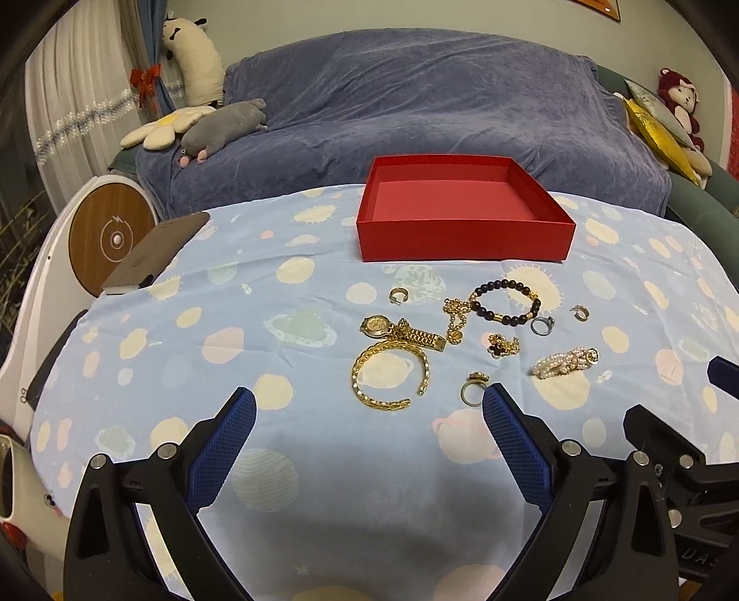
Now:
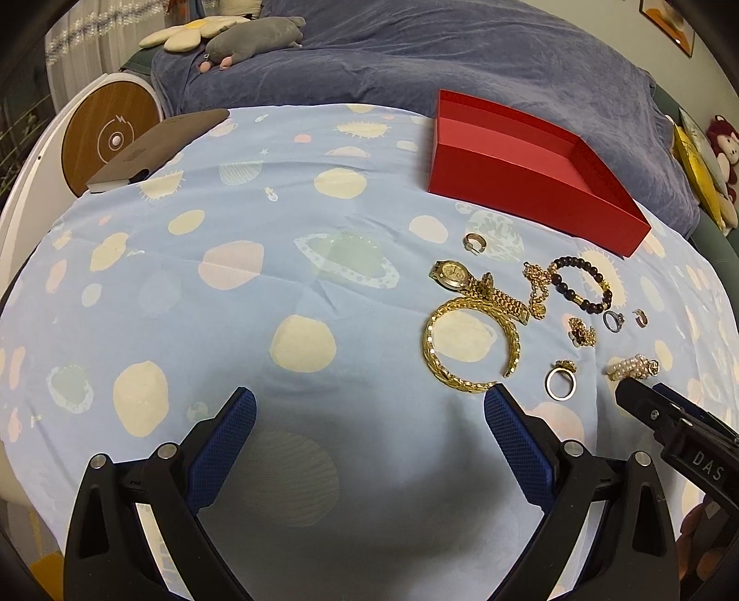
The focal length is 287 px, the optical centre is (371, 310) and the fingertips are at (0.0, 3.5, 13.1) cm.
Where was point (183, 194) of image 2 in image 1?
[183, 295]
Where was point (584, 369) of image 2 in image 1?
[503, 376]
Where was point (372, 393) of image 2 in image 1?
[320, 418]
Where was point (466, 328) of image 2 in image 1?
[388, 363]
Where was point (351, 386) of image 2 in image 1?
[305, 415]
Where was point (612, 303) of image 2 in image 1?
[541, 310]
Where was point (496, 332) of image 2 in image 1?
[413, 362]
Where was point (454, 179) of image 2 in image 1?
[379, 247]
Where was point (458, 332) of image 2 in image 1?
[381, 368]
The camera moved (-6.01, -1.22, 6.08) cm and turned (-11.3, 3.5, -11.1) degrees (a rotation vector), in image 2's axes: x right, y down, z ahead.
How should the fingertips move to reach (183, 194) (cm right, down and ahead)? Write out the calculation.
In image 1: (183, 295)
Lens distortion: too large to triangulate
Depth ≈ 21.6 cm
Right of the camera ≈ -18.1 cm
Down from the camera ≈ -11.2 cm
From the fingertips = (right, down, depth) - fingertips = (-18.1, -11.2, 21.6) - (0.0, 3.5, 13.1) = (-18.1, -14.7, 8.5) cm
Is that point where the fingertips would close? no
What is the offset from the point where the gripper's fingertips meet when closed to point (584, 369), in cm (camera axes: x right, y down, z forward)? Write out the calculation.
In image 1: (503, 376)
Lens distortion: too large to triangulate
Depth ≈ 14.8 cm
Right of the camera ≈ 14.1 cm
Down from the camera ≈ 3.9 cm
From the fingertips = (right, down, depth) - fingertips = (14.1, 3.9, 14.8) - (0.0, 3.5, 13.1) = (14.1, 0.4, 1.7) cm
Is that point where the fingertips would close? no
